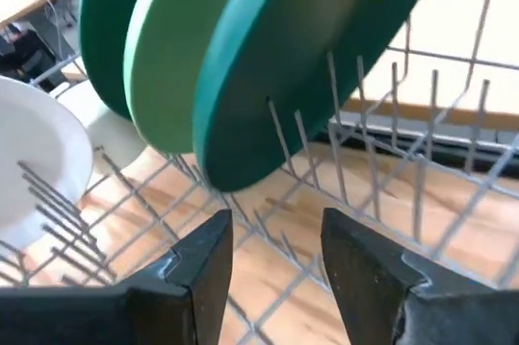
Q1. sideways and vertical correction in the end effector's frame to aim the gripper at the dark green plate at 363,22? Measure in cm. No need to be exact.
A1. Go 10cm right and 8cm up.

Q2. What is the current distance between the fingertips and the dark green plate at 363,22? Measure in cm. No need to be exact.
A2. That's about 26cm.

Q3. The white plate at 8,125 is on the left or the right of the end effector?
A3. I'd say left.

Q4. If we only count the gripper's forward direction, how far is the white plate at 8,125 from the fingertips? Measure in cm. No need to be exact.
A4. About 19cm along the axis.

